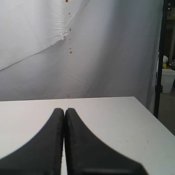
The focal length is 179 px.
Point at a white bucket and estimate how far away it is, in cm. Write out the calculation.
Position in the image: (168, 80)
Edge pixels: (167, 93), (169, 69)
Apparent span = sqrt((169 - 167)^2 + (93 - 69)^2) = 24 px
True span ≈ 33.0 cm
Distance = focal length * true span / apparent span = 179 * 33.0 / 24 = 246.1 cm
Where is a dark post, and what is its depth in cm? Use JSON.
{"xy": [161, 54], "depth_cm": 93.6}
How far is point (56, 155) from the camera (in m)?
0.063
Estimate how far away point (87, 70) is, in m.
0.977
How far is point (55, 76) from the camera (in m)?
0.977
